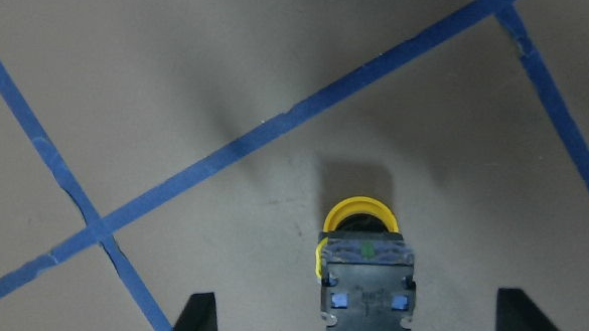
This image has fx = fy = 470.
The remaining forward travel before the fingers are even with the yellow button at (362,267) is 17 millimeters.
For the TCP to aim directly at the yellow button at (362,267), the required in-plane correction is 5 millimeters right and 5 millimeters up.
